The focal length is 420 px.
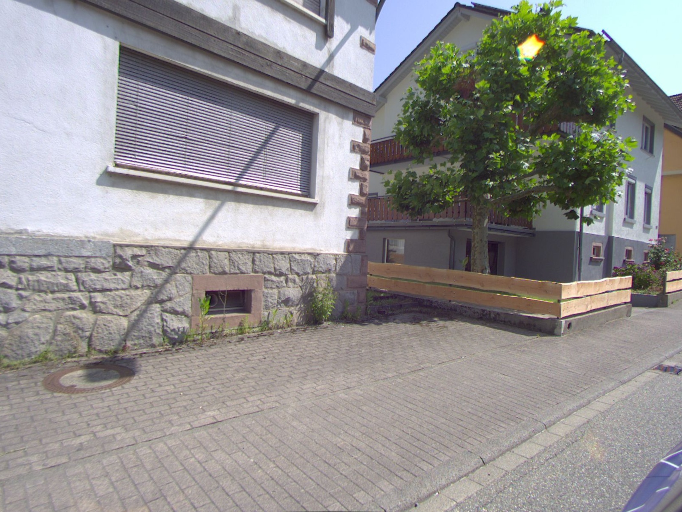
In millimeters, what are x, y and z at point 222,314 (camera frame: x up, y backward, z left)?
(-746, -5574, 1568)

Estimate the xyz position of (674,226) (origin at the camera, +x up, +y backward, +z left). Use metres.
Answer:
(1.59, -24.30, -18.92)

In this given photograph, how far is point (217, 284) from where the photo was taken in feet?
18.1

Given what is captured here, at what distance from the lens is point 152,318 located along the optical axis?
493 centimetres

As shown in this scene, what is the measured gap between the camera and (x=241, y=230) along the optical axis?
5821mm

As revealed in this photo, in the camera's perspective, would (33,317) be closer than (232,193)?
Yes

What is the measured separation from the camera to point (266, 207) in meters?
6.13

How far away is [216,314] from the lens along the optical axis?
18.4 ft

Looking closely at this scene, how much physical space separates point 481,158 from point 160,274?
616cm

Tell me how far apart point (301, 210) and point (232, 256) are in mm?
1432

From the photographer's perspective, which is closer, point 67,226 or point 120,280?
point 67,226

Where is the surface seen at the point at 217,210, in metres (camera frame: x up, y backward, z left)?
(0.58, -5.57, 1.64)

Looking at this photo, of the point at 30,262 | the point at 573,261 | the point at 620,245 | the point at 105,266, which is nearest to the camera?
the point at 30,262

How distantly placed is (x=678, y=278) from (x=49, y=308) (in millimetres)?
16607

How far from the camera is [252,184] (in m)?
6.05

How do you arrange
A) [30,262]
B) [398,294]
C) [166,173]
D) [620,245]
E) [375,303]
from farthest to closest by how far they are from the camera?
[620,245], [398,294], [375,303], [166,173], [30,262]

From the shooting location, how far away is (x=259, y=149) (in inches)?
240

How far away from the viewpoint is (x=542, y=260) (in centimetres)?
1442

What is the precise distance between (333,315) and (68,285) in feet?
12.8

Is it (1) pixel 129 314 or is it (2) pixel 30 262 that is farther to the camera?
(1) pixel 129 314

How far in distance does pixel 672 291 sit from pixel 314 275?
36.5 ft

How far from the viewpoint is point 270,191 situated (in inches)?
247

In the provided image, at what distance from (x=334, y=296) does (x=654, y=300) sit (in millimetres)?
10348
